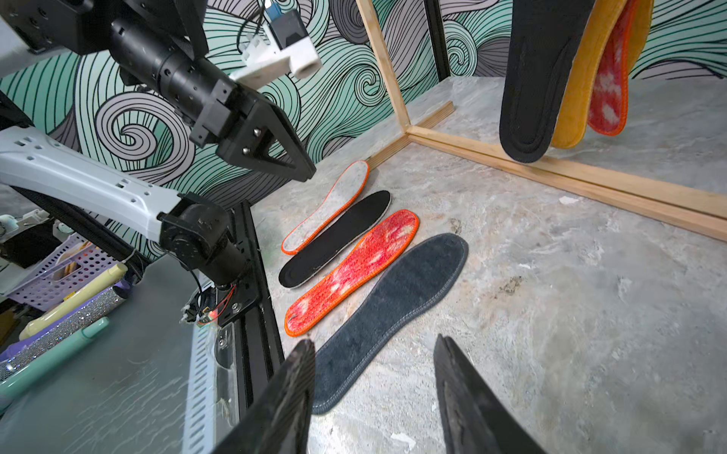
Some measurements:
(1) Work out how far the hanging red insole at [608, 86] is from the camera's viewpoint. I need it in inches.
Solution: The depth is 11.9 in.
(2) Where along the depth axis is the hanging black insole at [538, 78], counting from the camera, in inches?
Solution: Looks like 10.4 in.
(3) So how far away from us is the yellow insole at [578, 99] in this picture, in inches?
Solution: The camera is 11.3 in from the yellow insole at [578, 99].
